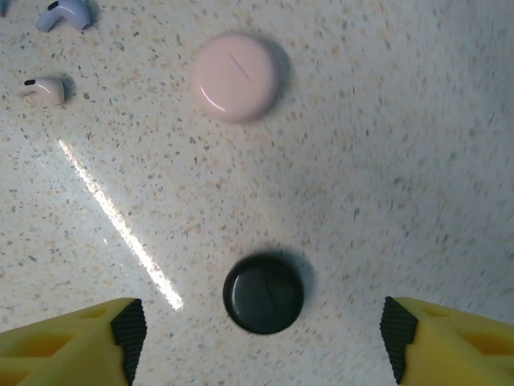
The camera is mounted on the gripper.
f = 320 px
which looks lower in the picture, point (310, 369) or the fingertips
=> point (310, 369)
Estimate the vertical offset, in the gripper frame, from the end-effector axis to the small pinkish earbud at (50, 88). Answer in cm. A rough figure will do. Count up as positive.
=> 5
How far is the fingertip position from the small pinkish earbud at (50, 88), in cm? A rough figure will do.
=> 18
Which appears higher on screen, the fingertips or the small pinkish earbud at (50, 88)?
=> the small pinkish earbud at (50, 88)
